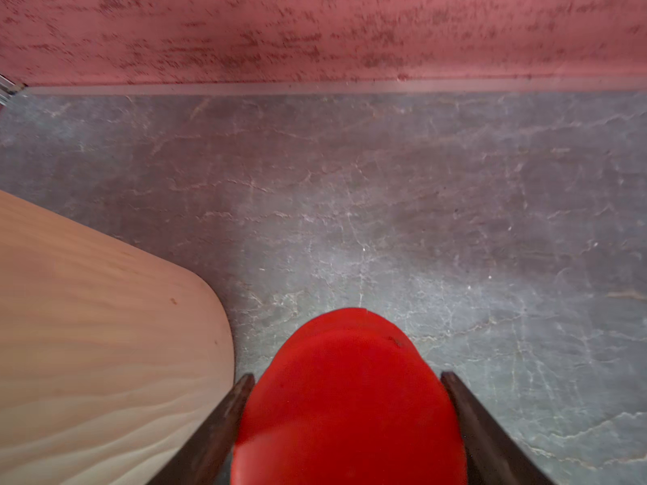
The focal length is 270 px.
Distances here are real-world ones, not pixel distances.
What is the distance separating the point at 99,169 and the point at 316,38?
343mm

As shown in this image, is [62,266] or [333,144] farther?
[333,144]

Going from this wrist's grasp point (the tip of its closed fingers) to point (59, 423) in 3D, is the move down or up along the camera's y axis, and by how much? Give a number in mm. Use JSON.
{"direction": "down", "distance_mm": 24}

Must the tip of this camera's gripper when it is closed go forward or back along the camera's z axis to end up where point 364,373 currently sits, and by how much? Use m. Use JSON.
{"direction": "back", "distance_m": 0.020}

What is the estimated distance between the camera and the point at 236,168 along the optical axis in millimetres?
338

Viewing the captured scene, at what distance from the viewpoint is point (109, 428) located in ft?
0.484

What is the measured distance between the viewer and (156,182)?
0.367 meters

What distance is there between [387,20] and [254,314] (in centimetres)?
30.5

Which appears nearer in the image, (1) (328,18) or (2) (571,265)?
(2) (571,265)

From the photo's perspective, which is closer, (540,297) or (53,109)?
(540,297)

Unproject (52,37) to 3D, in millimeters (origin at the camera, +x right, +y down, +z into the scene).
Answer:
(-394, -280, 425)

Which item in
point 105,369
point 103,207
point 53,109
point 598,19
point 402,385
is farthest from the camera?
point 53,109

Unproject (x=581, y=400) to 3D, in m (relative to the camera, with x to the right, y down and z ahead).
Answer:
(0.186, 0.106, 0.183)

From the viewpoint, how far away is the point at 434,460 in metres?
0.069

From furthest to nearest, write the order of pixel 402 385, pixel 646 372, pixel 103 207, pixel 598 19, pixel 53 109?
pixel 53 109 → pixel 103 207 → pixel 598 19 → pixel 646 372 → pixel 402 385

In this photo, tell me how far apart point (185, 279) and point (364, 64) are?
11.66 inches

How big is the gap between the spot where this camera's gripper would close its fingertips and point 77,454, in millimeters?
131

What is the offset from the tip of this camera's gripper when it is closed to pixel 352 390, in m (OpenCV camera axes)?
(0.000, -0.012, -0.022)

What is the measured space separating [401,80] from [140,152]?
1.174 feet

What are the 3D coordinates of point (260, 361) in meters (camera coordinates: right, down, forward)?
(-0.057, 0.103, 0.259)

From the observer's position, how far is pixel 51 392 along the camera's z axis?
128mm

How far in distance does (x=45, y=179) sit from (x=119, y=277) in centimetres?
38.8

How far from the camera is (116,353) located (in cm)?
15.9

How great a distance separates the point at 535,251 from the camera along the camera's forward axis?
21.7cm

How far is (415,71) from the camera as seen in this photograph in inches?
12.16

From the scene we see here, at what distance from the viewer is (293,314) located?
26.3 cm

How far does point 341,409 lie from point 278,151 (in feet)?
0.975
